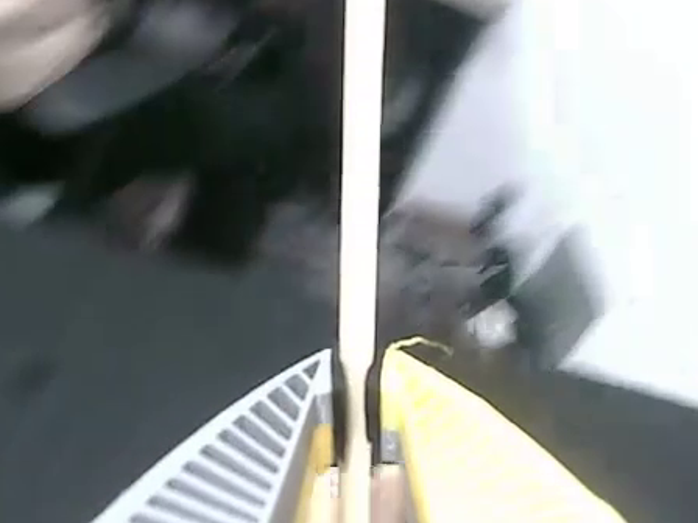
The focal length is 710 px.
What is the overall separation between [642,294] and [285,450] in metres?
1.377

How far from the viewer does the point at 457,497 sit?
0.094 metres

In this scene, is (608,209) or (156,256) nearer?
(156,256)

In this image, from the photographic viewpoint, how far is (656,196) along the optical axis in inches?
54.11

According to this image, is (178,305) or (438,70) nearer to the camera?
(178,305)

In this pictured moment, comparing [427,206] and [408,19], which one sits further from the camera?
[427,206]

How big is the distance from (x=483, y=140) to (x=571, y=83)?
297 mm

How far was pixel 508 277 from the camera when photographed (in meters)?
1.927

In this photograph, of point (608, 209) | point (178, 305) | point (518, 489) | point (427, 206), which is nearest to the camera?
point (518, 489)

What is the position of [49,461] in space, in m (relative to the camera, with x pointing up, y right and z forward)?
(-0.100, -0.150, 0.369)

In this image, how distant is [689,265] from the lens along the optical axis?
124.1 cm

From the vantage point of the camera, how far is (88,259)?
0.480 metres

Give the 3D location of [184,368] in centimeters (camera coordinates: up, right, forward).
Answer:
(-6.5, -10.0, 44.0)

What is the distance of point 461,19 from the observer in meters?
1.718

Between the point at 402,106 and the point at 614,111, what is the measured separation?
566 mm

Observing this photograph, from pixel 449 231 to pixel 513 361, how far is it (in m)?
1.577

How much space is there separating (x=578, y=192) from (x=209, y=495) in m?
1.710

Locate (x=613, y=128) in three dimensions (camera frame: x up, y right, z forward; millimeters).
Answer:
(305, 605, 1588)

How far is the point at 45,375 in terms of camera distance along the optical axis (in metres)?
0.405

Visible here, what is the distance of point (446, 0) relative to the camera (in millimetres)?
1677

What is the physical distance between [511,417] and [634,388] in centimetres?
15.7

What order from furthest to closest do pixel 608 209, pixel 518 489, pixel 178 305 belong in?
pixel 608 209 → pixel 178 305 → pixel 518 489

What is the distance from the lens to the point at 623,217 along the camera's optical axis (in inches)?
57.95
